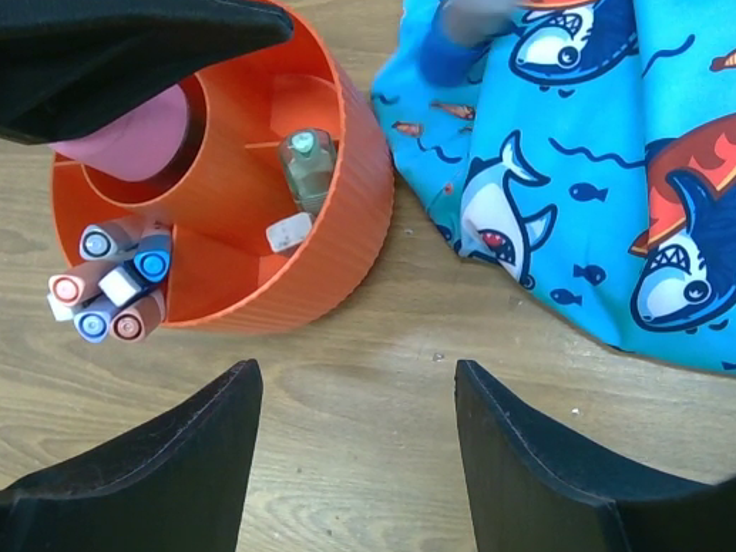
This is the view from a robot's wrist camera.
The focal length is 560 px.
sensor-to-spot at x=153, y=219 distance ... 22.6 cm.
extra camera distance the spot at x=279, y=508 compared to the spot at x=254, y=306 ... 7.7 cm.
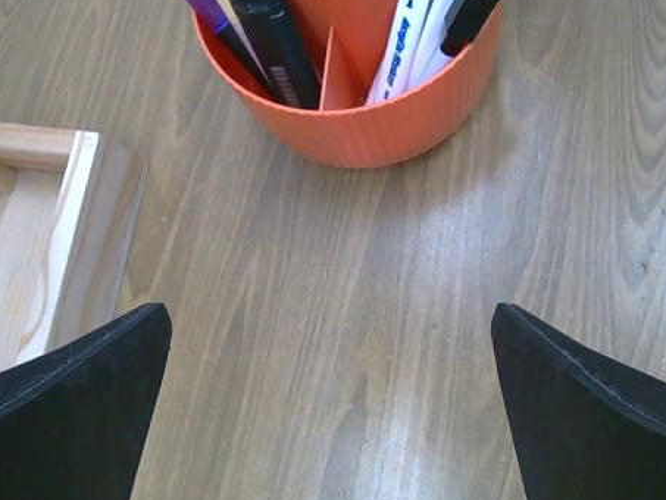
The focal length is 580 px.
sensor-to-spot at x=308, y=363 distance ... 32.8 cm.
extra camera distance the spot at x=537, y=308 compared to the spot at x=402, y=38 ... 4.8 cm.
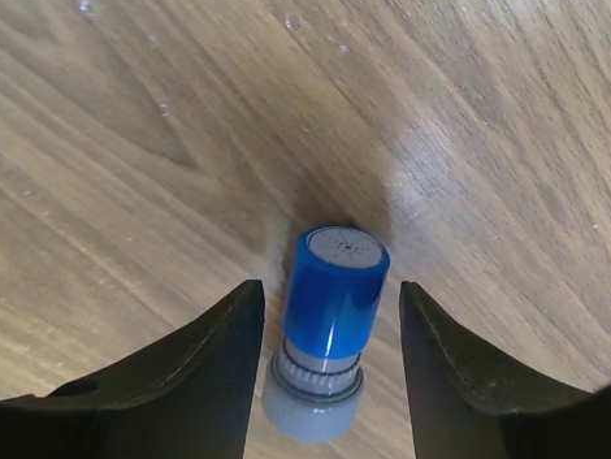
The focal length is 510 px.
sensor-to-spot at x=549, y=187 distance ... 15.2 cm.
